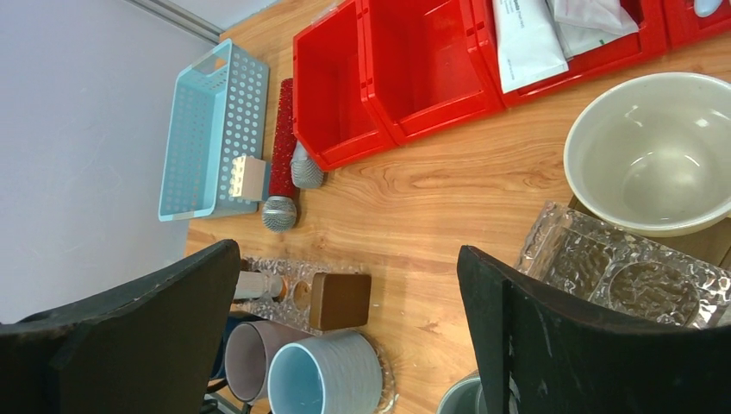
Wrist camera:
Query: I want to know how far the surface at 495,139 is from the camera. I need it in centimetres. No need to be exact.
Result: 37 centimetres
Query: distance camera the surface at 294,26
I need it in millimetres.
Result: 638 millimetres
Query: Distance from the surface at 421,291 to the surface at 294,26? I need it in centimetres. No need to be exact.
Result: 50 centimetres
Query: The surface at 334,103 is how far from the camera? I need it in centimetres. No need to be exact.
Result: 52 centimetres
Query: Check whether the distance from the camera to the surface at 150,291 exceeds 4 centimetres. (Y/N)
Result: Y
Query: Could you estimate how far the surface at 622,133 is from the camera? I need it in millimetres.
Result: 224 millimetres
